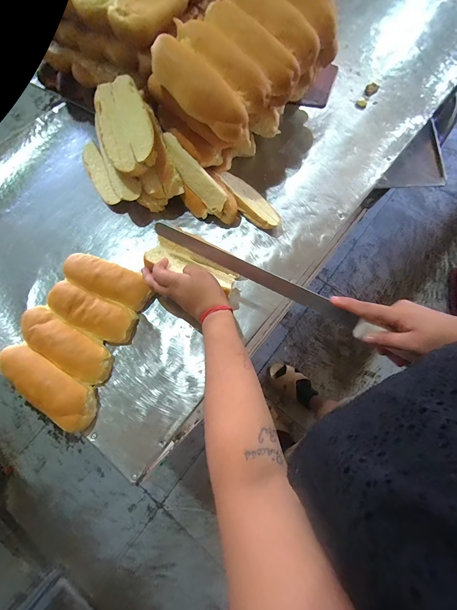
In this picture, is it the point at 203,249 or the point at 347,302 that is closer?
the point at 347,302

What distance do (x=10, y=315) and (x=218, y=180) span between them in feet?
1.351

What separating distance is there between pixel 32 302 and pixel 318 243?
488 millimetres

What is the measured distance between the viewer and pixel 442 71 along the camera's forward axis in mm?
560

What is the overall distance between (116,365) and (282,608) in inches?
14.08

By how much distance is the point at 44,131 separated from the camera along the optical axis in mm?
558

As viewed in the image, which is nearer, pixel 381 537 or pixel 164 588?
pixel 381 537

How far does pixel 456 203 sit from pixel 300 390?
1.249 metres

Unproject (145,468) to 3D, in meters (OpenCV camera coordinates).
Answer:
(-0.117, 0.232, 0.394)

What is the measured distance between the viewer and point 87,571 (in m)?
1.113

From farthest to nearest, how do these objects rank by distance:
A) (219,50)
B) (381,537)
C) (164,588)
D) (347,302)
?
(164,588), (219,50), (347,302), (381,537)

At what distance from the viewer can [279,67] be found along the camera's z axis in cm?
39.7

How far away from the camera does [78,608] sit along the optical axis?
100.5 centimetres

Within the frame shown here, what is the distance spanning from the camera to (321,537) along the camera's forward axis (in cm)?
17.0

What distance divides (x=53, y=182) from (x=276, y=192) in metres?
0.424

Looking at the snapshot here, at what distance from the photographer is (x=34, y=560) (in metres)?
1.040

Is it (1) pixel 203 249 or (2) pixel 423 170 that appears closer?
(1) pixel 203 249

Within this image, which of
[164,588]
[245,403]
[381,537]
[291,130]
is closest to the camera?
[381,537]

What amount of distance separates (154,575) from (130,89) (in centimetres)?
146.3

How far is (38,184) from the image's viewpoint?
530 millimetres

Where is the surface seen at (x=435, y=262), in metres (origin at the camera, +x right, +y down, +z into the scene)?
(0.990, -0.205, 1.333)

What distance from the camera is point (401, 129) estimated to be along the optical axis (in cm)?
53.2

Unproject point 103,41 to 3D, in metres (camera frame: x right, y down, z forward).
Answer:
(-0.193, -0.408, 0.432)
